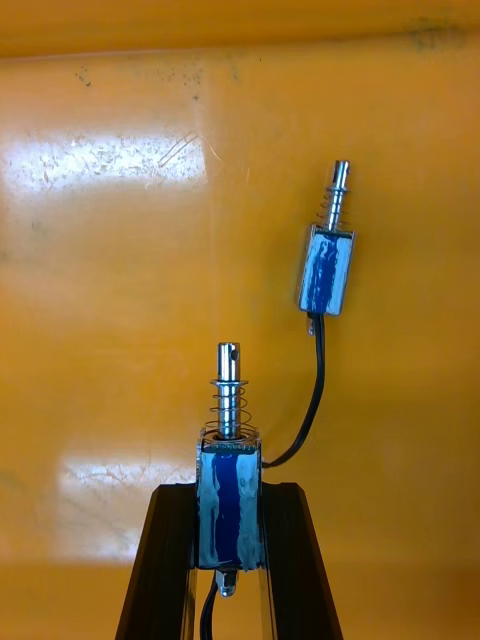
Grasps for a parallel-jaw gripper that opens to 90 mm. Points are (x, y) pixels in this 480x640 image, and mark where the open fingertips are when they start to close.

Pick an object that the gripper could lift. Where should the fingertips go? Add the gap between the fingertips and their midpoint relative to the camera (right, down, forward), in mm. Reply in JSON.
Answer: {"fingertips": [[270, 258], [373, 274]], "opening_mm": 39, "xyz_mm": [34, -16, 146]}

